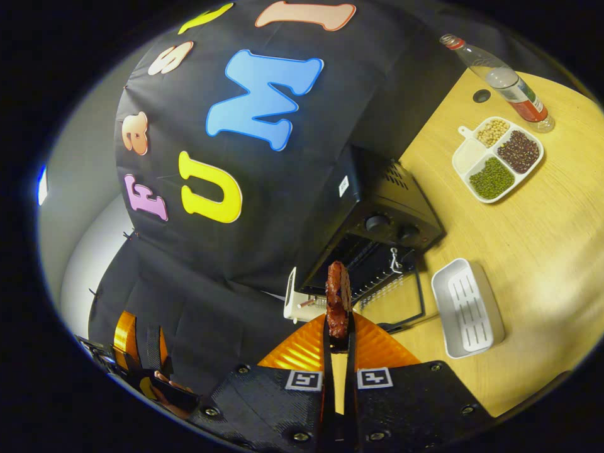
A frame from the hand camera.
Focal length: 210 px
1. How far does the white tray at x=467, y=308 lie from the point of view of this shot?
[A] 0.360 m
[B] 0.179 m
B
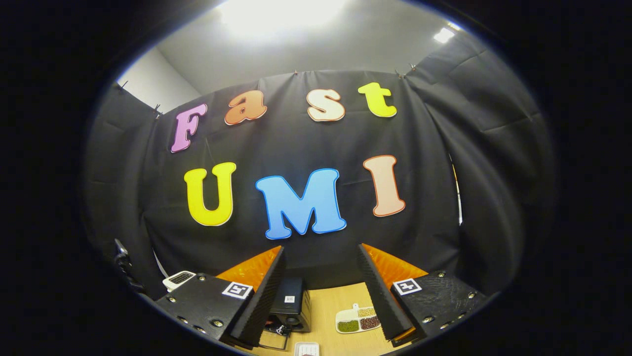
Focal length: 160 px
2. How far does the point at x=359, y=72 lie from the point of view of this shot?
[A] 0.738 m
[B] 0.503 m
A
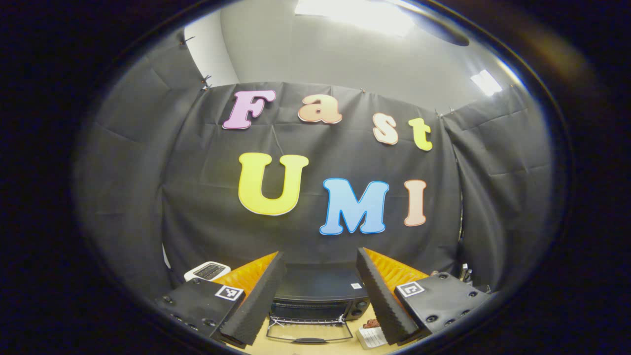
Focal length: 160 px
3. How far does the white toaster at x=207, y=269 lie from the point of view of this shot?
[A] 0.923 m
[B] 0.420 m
B
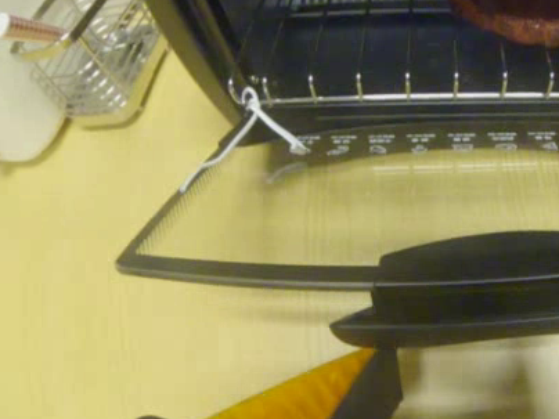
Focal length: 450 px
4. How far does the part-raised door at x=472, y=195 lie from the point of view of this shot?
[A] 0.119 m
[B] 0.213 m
B
